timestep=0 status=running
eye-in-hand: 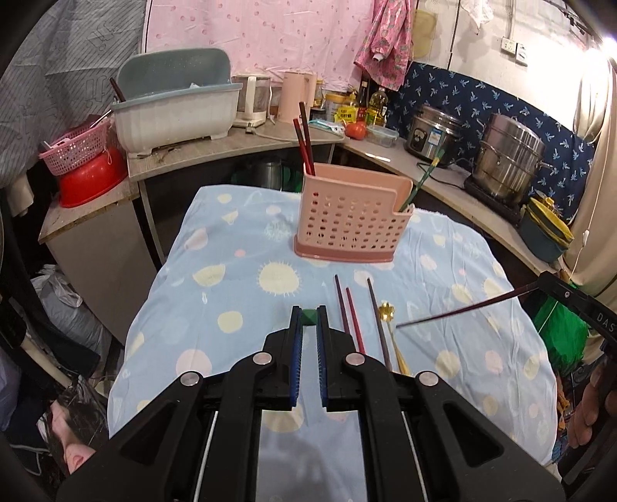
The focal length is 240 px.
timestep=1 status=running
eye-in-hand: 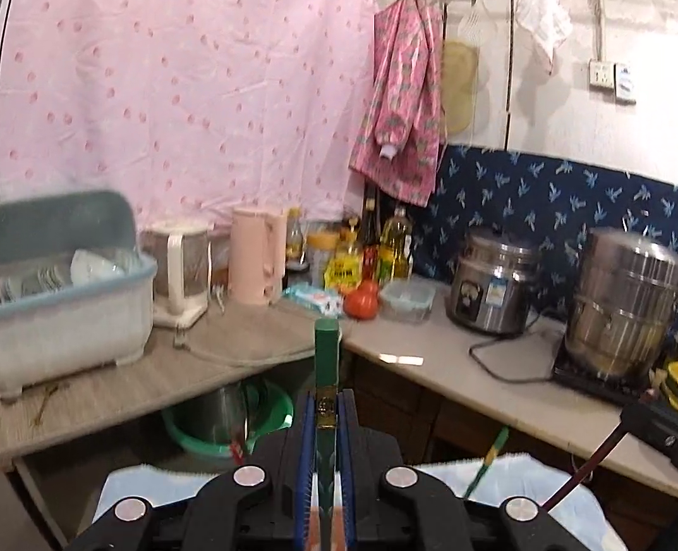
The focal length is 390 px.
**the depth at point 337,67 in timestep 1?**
1208mm

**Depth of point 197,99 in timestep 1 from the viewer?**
859mm

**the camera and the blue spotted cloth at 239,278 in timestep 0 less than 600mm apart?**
yes

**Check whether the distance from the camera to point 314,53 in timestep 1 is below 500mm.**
no

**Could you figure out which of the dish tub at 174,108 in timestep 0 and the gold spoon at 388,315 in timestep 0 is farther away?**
the dish tub

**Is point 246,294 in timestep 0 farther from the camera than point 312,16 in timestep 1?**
no

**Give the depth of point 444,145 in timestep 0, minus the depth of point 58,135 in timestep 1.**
250mm

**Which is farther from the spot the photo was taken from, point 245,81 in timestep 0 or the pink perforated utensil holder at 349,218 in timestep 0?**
point 245,81 in timestep 0

